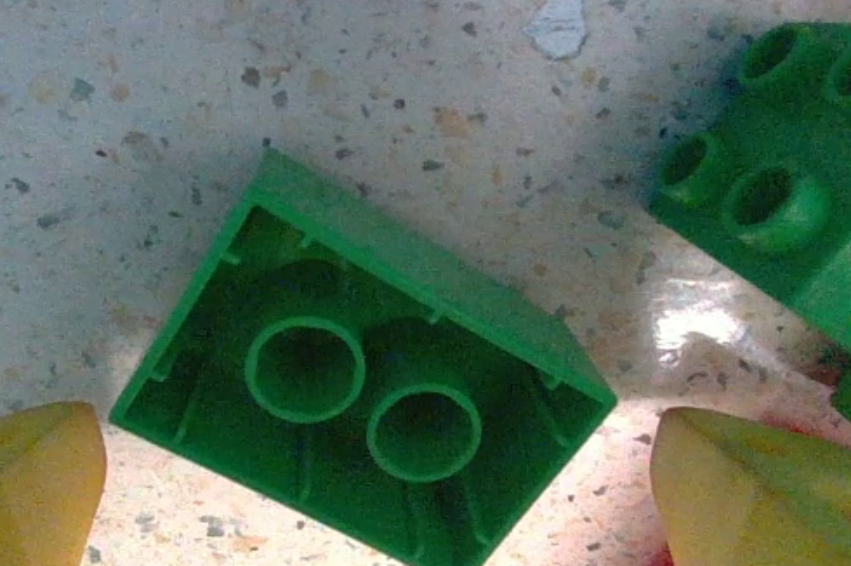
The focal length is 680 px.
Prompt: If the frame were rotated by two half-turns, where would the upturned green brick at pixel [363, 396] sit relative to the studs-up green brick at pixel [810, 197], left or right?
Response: left

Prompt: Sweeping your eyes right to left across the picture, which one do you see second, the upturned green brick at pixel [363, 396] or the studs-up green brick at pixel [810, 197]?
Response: the upturned green brick

